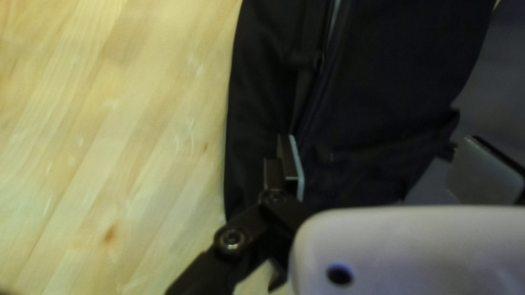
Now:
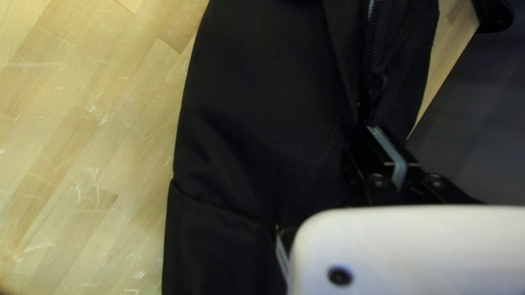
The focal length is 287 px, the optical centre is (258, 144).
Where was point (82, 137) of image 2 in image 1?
[181, 87]
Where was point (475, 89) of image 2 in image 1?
[509, 31]
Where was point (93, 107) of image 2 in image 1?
[191, 57]
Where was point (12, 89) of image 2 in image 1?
[123, 40]
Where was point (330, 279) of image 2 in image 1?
on the gripper
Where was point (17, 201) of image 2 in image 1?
[128, 151]
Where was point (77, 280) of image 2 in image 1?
[175, 221]
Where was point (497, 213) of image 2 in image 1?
on the gripper
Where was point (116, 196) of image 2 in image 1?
[206, 146]
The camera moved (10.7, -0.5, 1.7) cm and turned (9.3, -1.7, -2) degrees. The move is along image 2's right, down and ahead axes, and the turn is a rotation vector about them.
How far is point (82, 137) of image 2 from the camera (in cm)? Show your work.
In image 1: (181, 87)
Lens distortion: small
Corrected for the turn = (181, 87) rotated by (-9.3, 1.7, 2) degrees = (193, 132)
Disparity in x = 193 - 82 = 111 px
Pixels from centre = 193 - 258 = -65 px
Depth = (focal length * move right - pixels from centre * move ahead) / disparity = (287 * 10.7 - (-65) * 1.7) / 111 = (3070.9 - (-110.5)) / 111 = 3181.4 / 111 = 28.7 cm
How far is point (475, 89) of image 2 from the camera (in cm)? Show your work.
In image 1: (509, 31)
Lens distortion: small
Corrected for the turn = (509, 31) rotated by (-9.3, 1.7, 2) degrees = (515, 88)
Disparity in x = 515 - 475 = 40 px
Pixels from centre = 515 - 258 = 257 px
Depth = (focal length * move right - pixels from centre * move ahead) / disparity = (287 * 10.7 - 257 * 1.7) / 40 = (3070.9 - 436.9) / 40 = 2634 / 40 = 65.8 cm
